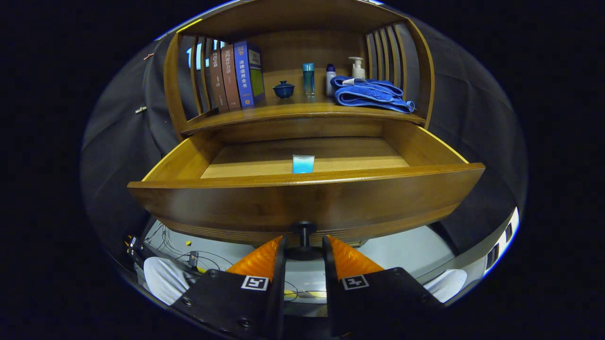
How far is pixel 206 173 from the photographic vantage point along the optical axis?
314mm

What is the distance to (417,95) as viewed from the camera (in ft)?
0.74

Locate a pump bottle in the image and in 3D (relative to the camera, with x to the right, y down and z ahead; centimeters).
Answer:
(358, 67), at (16.9, -40.2, 35.7)

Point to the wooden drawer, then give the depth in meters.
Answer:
[302, 198], 0.121 meters

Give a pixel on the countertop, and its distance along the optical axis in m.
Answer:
[283, 111], 0.264 m

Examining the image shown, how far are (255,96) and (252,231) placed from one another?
446mm

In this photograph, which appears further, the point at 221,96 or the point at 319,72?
the point at 319,72

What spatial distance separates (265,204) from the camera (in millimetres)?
124

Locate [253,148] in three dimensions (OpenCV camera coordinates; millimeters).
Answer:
(-140, -86, 388)

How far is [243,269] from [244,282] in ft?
0.07

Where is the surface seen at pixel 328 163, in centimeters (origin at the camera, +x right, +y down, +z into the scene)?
(4.8, -3.1, 31.9)

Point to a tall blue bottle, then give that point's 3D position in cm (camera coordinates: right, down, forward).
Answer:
(308,79), at (0.8, -35.0, 39.8)

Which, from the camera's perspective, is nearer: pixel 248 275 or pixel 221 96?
pixel 248 275

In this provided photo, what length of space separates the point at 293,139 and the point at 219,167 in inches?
8.39

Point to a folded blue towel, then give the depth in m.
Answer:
[371,94], 0.252 m

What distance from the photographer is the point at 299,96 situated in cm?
45.6

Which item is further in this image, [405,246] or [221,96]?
[405,246]

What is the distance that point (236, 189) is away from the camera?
4.48 inches

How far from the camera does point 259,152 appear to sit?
0.37m

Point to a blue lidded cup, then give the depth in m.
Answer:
[283,89], 0.402 m

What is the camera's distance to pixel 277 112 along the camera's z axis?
260mm

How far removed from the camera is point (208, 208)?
0.425 ft

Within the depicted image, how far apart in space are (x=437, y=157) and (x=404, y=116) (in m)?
0.11
